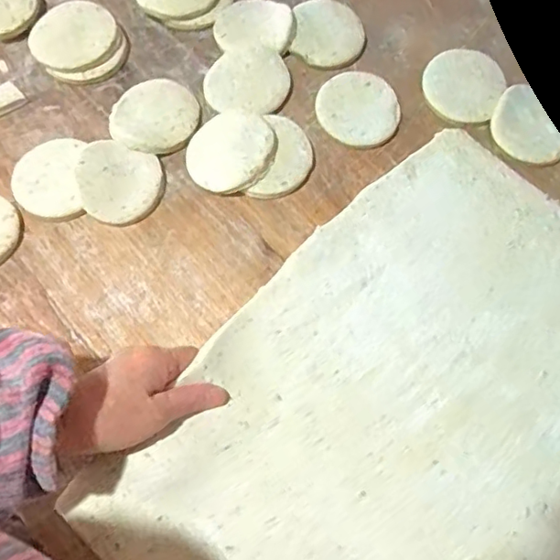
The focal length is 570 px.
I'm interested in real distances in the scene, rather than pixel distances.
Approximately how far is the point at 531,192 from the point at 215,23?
1.101 ft

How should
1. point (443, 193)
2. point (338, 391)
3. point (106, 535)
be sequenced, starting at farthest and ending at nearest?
point (443, 193) > point (338, 391) > point (106, 535)

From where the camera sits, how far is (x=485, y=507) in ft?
1.304

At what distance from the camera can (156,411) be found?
1.229 ft

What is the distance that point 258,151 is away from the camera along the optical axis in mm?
476

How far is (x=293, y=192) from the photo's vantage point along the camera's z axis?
19.48 inches

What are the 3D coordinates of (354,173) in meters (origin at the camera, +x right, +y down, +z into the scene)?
(0.066, -0.094, 0.502)

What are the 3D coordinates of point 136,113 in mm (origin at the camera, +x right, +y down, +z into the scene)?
(-128, -149, 509)

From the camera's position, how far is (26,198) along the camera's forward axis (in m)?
0.488

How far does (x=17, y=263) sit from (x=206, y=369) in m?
0.189

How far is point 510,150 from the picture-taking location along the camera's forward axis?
0.505 m

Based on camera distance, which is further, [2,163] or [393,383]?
[2,163]

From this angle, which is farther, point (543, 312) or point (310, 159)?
point (310, 159)

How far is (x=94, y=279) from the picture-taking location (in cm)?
47.0

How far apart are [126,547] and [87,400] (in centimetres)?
10.7

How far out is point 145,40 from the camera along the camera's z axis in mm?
556

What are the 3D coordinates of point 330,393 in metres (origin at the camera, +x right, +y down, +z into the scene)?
(0.038, 0.085, 0.427)

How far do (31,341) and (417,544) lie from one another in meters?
0.288

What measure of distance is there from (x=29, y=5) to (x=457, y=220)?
447mm

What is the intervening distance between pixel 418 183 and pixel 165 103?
23.7 cm

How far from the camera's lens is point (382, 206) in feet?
1.577

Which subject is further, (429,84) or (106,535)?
(429,84)

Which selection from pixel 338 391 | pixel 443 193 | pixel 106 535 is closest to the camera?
pixel 106 535
